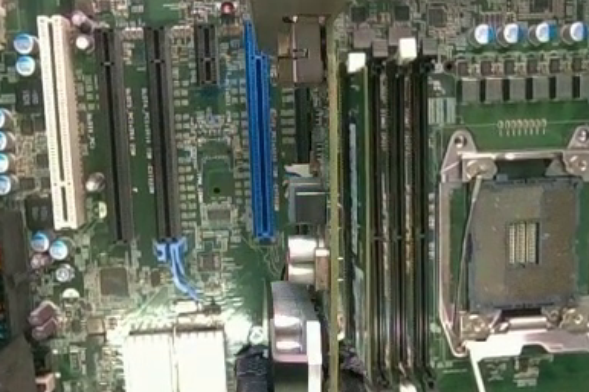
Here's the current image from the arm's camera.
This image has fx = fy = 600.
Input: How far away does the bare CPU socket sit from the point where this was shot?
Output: 26.8 centimetres, roughly.
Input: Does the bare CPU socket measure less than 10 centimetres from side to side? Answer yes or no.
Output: Yes
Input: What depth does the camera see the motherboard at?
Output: It's roughly 26.0 centimetres from the lens.
